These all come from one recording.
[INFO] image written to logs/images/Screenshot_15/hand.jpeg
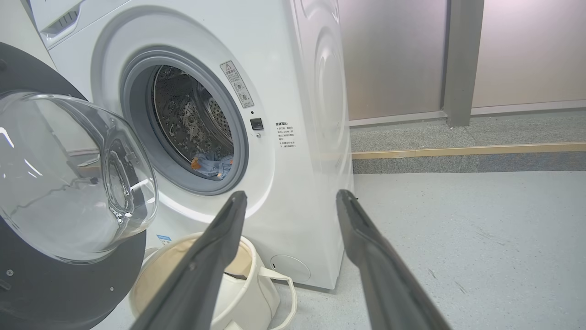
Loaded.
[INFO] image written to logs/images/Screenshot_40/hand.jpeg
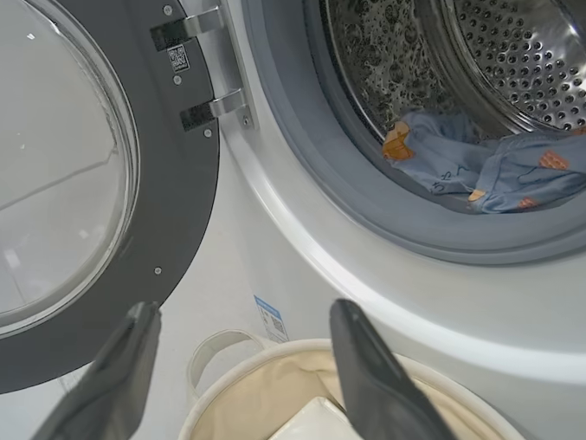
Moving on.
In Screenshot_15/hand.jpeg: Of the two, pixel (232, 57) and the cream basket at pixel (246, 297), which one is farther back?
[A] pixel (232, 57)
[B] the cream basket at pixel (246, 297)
[B]
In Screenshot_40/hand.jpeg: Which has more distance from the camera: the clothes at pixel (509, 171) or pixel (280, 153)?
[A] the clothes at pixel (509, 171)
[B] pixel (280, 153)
[B]
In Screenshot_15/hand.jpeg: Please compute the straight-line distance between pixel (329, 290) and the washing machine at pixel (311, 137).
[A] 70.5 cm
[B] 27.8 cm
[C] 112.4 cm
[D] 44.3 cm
[D]
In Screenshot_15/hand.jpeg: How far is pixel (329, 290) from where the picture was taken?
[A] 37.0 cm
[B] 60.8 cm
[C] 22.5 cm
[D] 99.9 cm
[B]
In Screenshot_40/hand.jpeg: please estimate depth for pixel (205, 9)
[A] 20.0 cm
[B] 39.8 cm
[B]
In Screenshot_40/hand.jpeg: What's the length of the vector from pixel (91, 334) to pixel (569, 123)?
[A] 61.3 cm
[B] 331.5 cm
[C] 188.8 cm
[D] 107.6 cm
[A]
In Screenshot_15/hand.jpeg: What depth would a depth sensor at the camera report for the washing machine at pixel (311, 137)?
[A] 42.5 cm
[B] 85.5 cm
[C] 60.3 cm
[A]
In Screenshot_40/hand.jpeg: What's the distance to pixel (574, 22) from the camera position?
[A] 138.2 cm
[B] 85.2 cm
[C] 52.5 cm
[C]
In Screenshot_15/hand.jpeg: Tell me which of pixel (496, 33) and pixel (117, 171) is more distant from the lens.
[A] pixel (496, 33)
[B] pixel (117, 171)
[A]
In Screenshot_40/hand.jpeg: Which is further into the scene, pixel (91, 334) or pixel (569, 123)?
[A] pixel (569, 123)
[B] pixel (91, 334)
[A]
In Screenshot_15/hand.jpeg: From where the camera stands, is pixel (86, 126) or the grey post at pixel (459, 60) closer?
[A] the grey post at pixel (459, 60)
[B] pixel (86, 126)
[B]
